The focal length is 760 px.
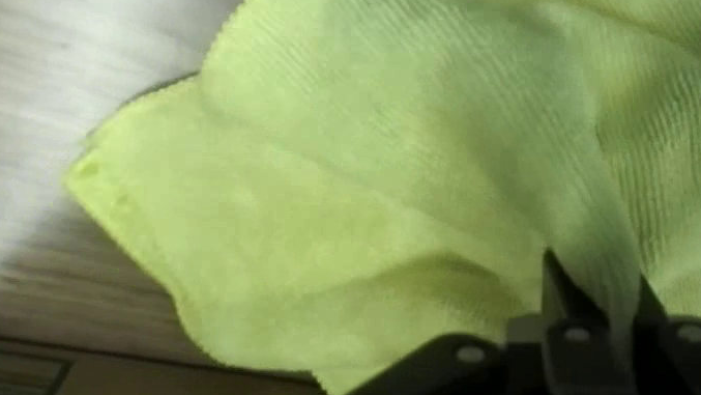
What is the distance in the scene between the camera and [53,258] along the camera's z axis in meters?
0.289

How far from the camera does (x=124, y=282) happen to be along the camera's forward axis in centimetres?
29.2

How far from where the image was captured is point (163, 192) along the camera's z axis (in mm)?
251

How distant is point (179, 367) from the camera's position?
30.1cm

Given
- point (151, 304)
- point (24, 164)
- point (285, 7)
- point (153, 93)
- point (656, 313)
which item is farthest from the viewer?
point (151, 304)

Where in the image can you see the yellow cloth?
[430, 120]

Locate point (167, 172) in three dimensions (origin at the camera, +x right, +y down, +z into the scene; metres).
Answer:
(-0.057, -0.008, 0.249)

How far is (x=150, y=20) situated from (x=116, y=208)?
2.45 inches

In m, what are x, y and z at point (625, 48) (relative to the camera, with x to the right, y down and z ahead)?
(0.066, -0.036, 0.177)

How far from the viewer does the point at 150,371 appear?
0.966 ft

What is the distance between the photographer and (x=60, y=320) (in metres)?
0.298

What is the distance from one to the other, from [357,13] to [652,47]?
7.2 cm

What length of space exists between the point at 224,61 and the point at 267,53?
0.035 ft

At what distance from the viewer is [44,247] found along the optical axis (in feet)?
0.942

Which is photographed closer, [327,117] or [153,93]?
[327,117]

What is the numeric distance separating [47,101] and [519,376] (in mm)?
202

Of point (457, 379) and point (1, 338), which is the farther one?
point (1, 338)

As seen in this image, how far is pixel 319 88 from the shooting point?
0.180 m
